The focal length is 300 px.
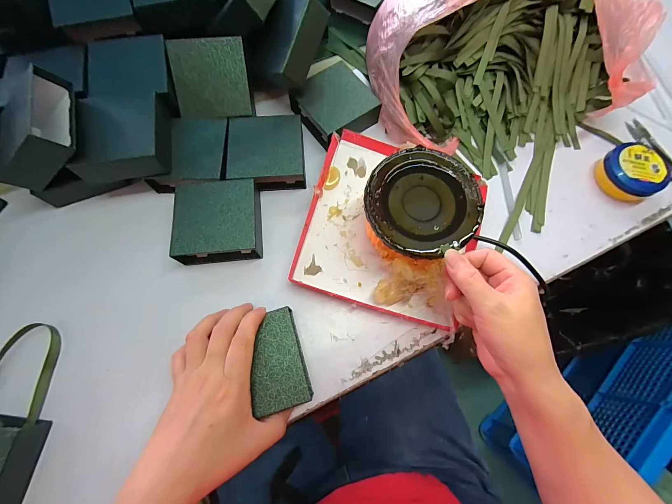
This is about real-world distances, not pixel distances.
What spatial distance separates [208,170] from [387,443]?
1.393ft

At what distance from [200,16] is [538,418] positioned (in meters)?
0.583

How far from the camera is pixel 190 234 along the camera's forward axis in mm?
327

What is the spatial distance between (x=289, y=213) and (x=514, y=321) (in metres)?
0.270

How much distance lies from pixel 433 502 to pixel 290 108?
0.525 metres

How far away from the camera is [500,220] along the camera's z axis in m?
0.379

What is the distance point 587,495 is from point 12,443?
1.563 feet

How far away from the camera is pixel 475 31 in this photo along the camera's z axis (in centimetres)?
41.1

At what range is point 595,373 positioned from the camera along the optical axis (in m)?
0.769

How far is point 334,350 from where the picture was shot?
327 millimetres

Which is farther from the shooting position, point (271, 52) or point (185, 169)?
point (271, 52)

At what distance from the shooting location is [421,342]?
0.332 m

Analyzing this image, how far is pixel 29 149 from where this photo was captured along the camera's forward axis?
0.285 meters

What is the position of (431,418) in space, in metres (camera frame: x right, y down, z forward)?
(0.132, 0.229, 0.409)

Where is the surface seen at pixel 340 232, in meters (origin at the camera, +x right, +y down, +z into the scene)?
(0.005, -0.024, 0.361)

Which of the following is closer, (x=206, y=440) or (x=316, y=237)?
(x=206, y=440)

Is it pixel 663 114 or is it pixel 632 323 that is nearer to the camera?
pixel 663 114

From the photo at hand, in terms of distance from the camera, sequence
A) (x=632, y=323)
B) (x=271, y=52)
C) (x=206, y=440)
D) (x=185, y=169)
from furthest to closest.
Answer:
(x=632, y=323), (x=271, y=52), (x=185, y=169), (x=206, y=440)

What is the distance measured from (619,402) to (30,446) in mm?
983

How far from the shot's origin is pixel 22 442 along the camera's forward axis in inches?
10.44

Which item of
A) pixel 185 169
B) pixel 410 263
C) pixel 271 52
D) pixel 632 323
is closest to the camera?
pixel 410 263

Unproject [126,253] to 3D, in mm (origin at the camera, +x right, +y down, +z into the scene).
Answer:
(-357, 2, 504)

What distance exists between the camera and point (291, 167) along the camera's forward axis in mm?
360
